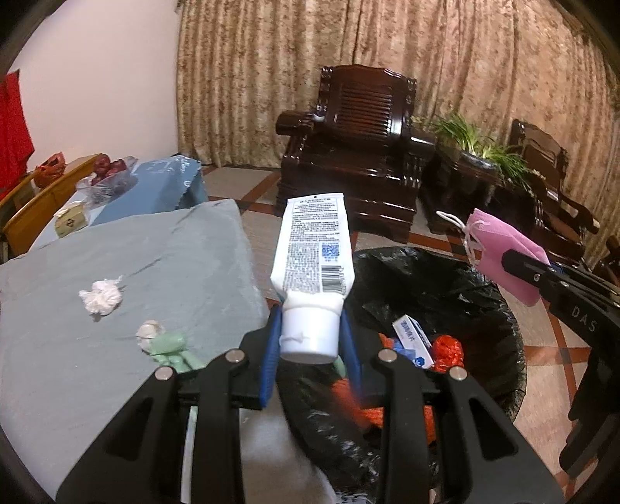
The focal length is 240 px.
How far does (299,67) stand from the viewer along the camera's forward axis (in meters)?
1.515

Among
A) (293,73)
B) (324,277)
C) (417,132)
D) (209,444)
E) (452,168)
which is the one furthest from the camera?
(293,73)

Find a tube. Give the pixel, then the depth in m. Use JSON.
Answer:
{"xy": [314, 248], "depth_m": 0.146}

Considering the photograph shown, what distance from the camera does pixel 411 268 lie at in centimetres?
36.8

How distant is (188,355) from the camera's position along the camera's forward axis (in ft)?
0.716

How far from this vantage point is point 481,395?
2.03 inches

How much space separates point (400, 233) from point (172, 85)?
2544mm

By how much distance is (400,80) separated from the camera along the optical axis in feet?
4.169

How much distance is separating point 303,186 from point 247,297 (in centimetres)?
108.3

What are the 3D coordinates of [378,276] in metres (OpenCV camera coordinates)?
(0.109, 0.035, 0.374)

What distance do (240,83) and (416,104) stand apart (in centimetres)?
152.3

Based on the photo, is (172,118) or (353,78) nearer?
(353,78)

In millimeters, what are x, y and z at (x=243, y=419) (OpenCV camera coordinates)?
(-66, 162, 186)

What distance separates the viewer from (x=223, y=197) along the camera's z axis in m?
1.640

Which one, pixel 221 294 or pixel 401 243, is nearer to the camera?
pixel 221 294

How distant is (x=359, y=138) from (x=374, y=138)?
0.106m

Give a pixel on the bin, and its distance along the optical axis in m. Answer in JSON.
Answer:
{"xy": [500, 310], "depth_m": 0.262}

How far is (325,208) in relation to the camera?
176mm

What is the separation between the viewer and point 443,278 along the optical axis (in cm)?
35.2
